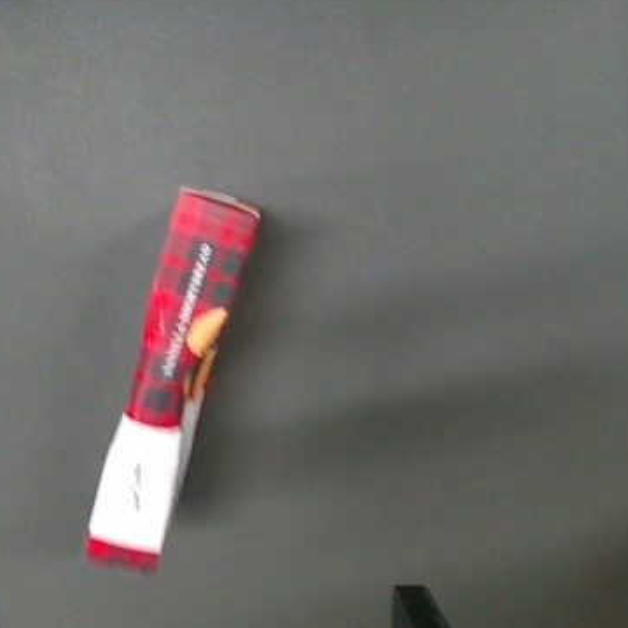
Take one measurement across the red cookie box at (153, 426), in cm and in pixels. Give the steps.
Actual size ≈ 20.7 cm
Edge pixels: (113, 563), (222, 196)
Apparent size = √((222 - 113)² + (563 - 196)²) = 383 px
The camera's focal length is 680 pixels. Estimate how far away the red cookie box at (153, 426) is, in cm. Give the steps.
Depth = focal length · actual size / apparent size = 680 · 20.7 / 383 = 36.8 cm
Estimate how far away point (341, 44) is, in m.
0.403
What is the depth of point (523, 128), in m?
0.414
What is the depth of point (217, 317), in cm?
34.3
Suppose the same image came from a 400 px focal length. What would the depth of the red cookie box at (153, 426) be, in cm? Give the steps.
Depth = focal length · actual size / apparent size = 400 · 20.7 / 383 = 21.6 cm
